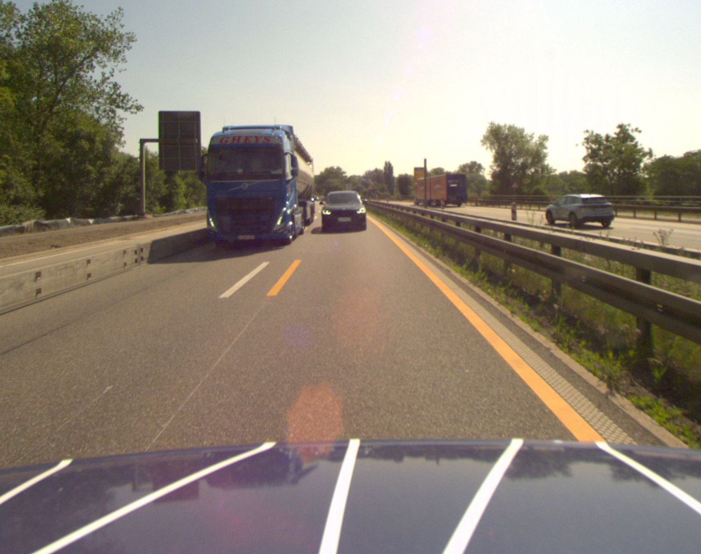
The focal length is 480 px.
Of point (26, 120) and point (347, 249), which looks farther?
point (26, 120)

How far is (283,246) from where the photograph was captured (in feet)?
49.6

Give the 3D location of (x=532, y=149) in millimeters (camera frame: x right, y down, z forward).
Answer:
(23496, -16472, 59838)

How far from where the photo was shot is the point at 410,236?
676 inches

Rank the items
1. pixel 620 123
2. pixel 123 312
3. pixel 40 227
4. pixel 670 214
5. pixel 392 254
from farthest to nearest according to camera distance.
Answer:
pixel 620 123, pixel 670 214, pixel 40 227, pixel 392 254, pixel 123 312

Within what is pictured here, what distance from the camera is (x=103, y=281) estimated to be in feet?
32.0

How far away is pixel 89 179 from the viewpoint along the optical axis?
3156 cm

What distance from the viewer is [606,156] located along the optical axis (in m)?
43.6

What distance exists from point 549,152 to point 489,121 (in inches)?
362

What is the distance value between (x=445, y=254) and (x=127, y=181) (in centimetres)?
2788

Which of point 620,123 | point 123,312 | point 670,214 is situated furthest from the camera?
point 620,123

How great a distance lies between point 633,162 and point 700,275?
4023 centimetres

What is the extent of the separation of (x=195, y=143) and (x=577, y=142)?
36343mm

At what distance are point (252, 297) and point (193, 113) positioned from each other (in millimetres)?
29468

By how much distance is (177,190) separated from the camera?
4358cm

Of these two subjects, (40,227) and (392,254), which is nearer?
(392,254)

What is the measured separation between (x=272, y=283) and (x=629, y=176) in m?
41.8

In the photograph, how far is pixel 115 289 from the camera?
9442mm

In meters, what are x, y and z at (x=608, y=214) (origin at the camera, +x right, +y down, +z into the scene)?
(11.47, -2.84, 21.08)

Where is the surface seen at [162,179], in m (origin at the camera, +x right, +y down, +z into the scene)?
(-15.28, -7.97, 38.50)

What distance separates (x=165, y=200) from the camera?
1759 inches

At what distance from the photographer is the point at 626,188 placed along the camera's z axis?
4148cm

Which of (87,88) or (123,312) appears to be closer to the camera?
(123,312)
